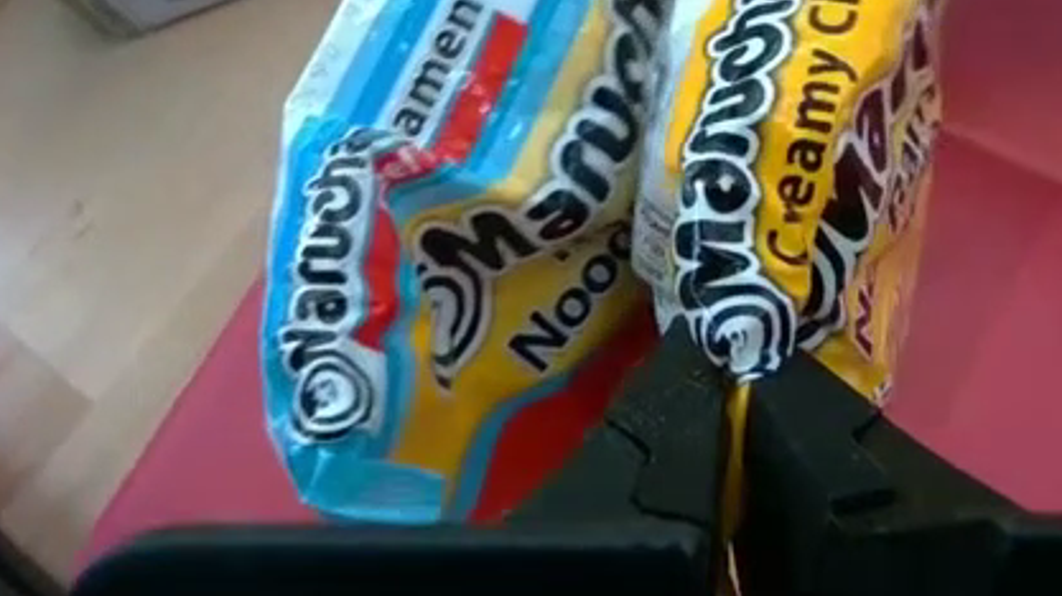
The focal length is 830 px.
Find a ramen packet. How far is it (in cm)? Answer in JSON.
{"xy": [795, 103], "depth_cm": 9.6}
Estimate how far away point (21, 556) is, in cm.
19.5
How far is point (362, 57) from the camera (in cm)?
11.7
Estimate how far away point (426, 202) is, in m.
0.113
